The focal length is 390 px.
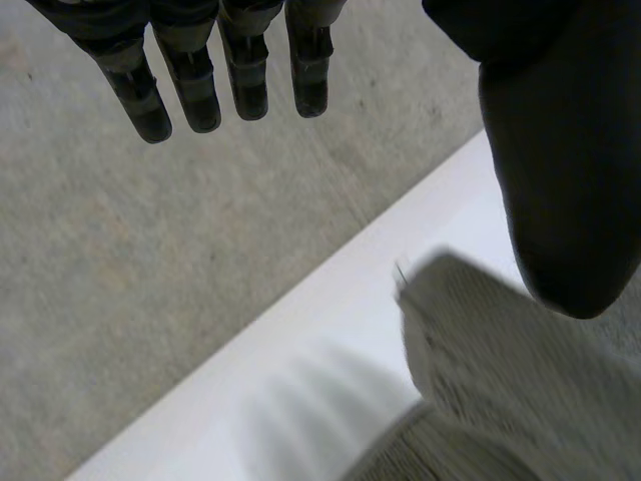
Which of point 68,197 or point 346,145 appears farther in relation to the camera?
point 346,145

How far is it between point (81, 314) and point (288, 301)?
0.787 ft

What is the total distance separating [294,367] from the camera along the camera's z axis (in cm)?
34.5

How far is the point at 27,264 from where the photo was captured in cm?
42.3

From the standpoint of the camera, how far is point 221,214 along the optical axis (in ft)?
1.66

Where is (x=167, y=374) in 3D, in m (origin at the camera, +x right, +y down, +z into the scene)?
(-0.189, 0.161, 0.482)

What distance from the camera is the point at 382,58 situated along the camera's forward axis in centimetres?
60.1

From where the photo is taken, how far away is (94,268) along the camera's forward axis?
44.8 cm

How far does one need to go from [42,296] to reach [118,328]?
8.6 centimetres

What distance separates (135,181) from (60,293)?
0.15 meters

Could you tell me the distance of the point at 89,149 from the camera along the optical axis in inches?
17.51

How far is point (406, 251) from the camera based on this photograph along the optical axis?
1.404ft

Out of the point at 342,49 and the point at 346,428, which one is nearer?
the point at 346,428

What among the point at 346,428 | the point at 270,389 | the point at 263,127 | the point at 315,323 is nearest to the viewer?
the point at 346,428

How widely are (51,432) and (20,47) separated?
1.381ft

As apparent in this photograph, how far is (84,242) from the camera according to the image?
44.4cm

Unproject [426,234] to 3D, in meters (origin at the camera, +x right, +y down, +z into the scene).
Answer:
(0.116, -0.010, 0.434)

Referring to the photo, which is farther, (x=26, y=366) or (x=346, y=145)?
(x=346, y=145)

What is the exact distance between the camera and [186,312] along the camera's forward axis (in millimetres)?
490

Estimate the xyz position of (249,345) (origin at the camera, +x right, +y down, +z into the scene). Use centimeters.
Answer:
(-8.3, 11.7, 45.4)

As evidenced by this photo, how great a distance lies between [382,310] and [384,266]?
0.296ft

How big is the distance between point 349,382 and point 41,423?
375mm

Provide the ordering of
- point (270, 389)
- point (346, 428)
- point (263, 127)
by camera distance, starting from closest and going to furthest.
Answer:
point (346, 428), point (270, 389), point (263, 127)
